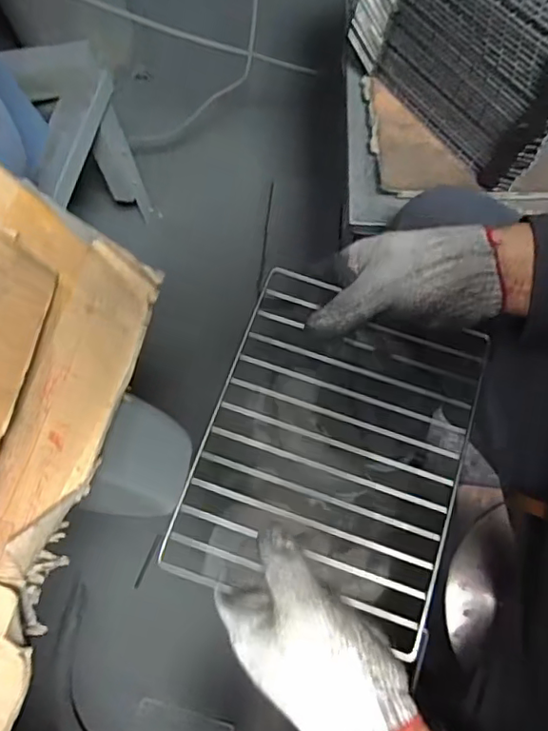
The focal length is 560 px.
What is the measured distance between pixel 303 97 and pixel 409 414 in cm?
103.9

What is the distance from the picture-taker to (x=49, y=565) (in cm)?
26.1

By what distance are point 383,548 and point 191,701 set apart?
0.66 m

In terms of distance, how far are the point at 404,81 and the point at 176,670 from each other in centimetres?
91.1

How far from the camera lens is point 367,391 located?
1.420 feet

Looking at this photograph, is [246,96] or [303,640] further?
[246,96]

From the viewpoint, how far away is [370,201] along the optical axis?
0.65 meters

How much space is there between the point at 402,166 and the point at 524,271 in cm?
31.7

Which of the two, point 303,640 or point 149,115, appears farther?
point 149,115

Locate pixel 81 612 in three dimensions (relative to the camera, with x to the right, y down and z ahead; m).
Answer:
(-0.315, 0.403, 0.917)

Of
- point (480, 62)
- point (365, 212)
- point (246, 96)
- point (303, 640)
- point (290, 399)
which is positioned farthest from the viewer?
point (246, 96)

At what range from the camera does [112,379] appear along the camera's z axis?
304 mm

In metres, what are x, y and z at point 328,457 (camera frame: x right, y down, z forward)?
(0.041, 0.068, 0.418)

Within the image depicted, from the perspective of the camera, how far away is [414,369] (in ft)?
1.44

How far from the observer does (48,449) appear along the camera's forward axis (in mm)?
274

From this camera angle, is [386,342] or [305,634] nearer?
[305,634]

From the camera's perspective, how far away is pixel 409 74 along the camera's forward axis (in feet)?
2.16

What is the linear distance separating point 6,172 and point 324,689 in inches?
12.59

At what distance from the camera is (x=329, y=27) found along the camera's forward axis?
1.54 metres

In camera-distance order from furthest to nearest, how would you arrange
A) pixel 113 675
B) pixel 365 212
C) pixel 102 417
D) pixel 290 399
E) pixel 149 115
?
1. pixel 149 115
2. pixel 113 675
3. pixel 365 212
4. pixel 290 399
5. pixel 102 417

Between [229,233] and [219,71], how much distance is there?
1.443 feet

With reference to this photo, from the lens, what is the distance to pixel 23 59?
869mm

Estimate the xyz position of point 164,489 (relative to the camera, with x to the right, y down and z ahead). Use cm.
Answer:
(-7.2, 8.1, 36.8)
